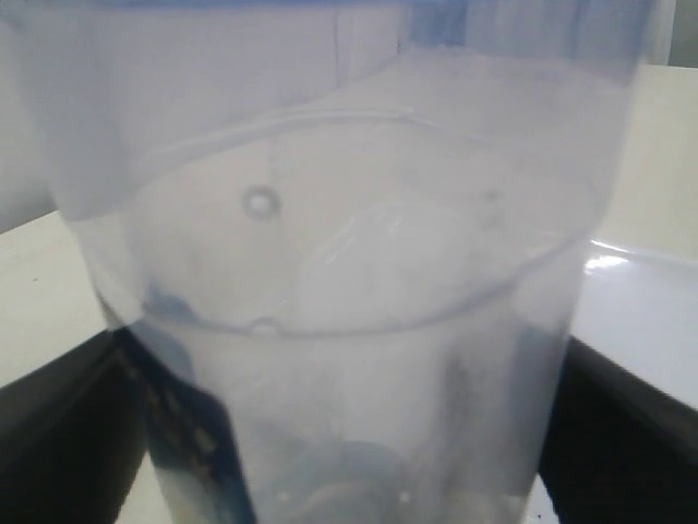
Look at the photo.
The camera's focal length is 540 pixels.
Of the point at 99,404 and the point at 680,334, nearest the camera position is the point at 99,404.
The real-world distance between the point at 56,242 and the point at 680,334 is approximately 34 cm.
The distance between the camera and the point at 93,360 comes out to 8 cm.
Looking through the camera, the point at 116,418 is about 9 cm away.
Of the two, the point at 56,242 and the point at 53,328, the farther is the point at 56,242.
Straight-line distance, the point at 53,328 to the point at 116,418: 20 cm.
